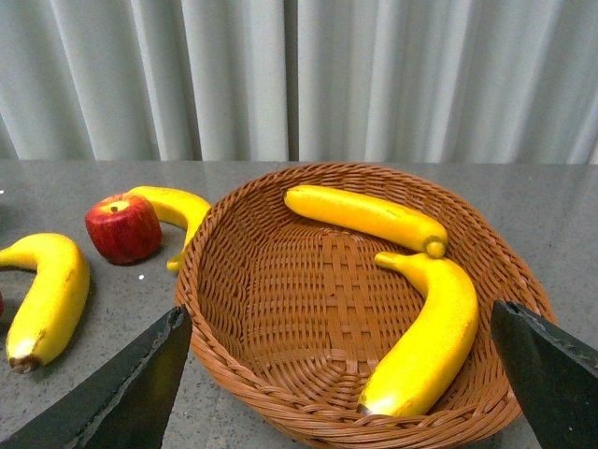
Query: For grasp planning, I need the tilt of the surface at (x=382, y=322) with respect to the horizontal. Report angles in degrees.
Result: 2°
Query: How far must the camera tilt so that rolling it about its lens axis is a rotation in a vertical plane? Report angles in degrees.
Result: 30°
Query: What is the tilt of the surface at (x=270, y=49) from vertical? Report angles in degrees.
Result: 6°
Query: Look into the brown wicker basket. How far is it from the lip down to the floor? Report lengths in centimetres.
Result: 5.7 centimetres
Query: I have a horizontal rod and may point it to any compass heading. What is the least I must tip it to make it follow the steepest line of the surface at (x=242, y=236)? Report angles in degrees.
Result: 63°
